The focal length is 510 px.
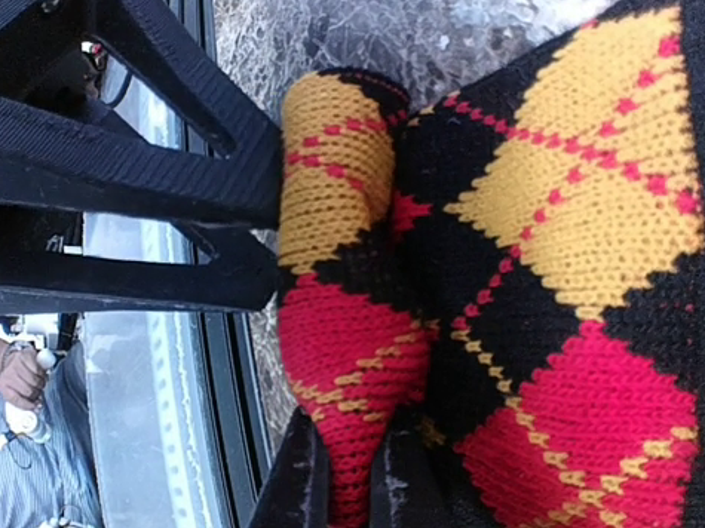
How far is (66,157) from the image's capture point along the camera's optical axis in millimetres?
67

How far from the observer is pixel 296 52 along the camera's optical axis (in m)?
0.143

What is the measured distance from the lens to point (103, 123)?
0.402 feet

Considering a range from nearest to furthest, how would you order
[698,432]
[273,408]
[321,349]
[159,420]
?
[698,432] < [321,349] < [273,408] < [159,420]

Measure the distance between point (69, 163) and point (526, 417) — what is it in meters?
0.075

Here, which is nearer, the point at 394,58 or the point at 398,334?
the point at 398,334

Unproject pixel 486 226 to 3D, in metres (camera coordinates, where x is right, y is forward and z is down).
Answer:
(0.020, 0.073, -0.006)

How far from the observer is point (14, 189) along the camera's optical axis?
66 millimetres

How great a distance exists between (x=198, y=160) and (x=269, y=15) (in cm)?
10.7

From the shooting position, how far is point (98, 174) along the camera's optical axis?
0.227 feet

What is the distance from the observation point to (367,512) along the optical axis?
70 millimetres

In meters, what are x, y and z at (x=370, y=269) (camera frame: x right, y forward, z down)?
(0.003, 0.078, 0.001)

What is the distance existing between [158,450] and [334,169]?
234 mm

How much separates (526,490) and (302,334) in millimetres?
40

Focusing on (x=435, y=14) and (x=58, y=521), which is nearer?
(x=435, y=14)

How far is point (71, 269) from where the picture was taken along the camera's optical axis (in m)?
0.101

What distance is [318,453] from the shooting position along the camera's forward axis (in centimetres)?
6.5

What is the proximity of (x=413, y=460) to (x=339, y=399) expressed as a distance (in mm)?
15

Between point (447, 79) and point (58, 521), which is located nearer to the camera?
point (447, 79)

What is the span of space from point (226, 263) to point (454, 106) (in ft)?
0.204

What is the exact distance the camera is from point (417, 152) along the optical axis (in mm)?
86

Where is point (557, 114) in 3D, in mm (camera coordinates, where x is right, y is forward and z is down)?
(27, 60, -19)

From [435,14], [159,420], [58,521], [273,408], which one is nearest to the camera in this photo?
[435,14]
